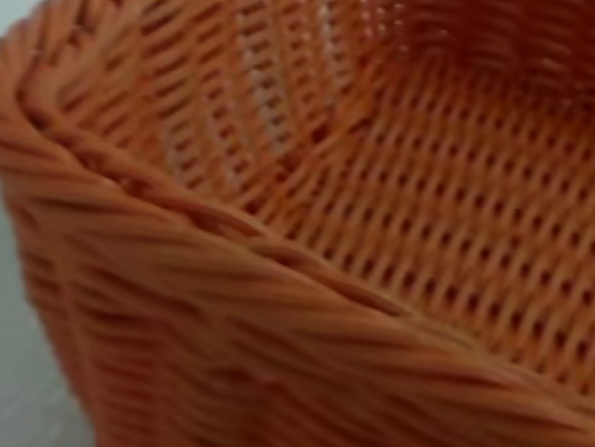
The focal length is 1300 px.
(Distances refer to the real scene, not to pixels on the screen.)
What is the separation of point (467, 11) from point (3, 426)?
0.22 m

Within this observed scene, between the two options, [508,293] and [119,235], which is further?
[508,293]

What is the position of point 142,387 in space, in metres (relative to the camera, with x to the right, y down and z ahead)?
(-0.026, 0.028, 0.222)

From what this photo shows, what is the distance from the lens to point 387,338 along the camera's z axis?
18.9 centimetres

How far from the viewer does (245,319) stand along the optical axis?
7.63 inches

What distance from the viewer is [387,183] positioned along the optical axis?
37.8 cm

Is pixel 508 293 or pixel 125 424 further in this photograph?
pixel 508 293

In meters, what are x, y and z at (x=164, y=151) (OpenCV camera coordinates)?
(-0.030, -0.016, 0.292)

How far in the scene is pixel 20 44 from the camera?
0.775 feet

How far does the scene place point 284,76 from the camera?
0.35 metres

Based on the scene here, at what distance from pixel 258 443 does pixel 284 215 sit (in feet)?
0.45

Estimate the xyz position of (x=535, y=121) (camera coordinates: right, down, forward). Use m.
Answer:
(0.074, -0.031, 0.417)

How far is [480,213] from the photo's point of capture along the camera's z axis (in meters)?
0.37

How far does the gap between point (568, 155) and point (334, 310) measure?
9.14 inches

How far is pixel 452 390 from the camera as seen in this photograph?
0.19 metres

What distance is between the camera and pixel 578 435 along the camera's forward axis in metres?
0.18

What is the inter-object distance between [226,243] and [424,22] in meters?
0.25

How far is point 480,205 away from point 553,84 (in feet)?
0.23

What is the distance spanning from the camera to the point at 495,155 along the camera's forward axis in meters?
0.40
